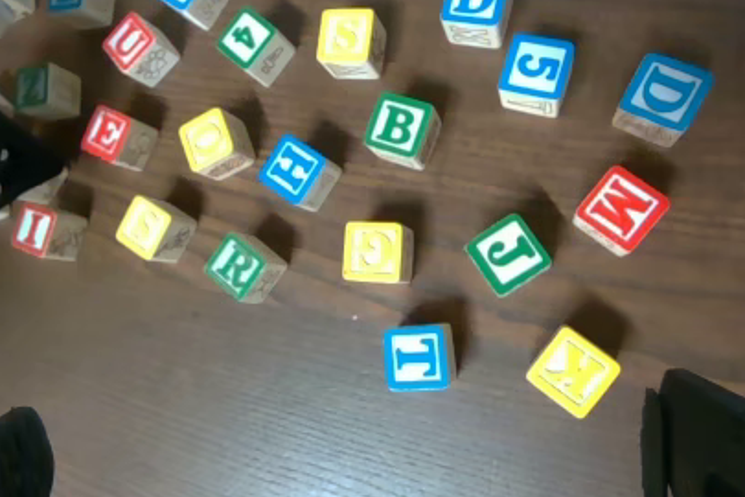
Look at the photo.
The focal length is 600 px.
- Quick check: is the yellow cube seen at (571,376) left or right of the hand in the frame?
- right
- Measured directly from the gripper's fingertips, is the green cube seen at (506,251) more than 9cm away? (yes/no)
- yes
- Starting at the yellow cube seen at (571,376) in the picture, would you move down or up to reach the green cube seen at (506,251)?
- up
